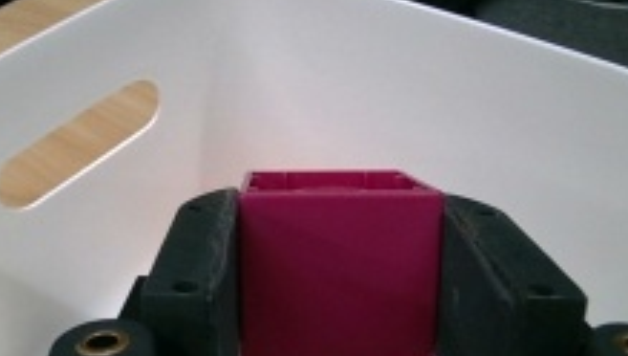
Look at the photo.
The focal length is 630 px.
<question>I'm trying to tell which is farther from the camera, the spot at (18, 116) or the magenta block at (339, 274).</question>
<answer>Probably the spot at (18, 116).</answer>
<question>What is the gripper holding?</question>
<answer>A magenta, box-shaped object</answer>
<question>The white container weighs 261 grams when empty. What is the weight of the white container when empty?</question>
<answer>It weighs 261 grams when empty.</answer>
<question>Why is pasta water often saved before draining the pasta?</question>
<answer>Its starch helps thicken a sauce and make it cling to the pasta.</answer>
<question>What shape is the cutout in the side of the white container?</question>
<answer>It is a long slot with rounded ends.</answer>
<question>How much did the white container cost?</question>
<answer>Can't tell from the photo</answer>
